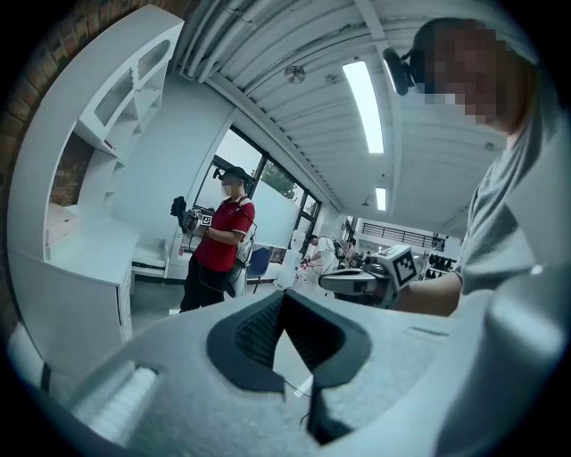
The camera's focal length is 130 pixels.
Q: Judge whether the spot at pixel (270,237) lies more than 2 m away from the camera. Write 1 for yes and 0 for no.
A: 1
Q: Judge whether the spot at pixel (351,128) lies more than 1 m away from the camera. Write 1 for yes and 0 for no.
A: 1
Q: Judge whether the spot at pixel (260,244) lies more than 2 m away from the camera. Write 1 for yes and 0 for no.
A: 1
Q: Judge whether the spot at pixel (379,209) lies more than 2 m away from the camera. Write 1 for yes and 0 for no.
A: 1
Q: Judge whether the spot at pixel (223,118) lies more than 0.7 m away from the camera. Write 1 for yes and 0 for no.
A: 1
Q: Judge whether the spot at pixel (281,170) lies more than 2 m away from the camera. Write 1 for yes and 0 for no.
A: 1
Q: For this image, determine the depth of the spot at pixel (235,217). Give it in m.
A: 0.95 m
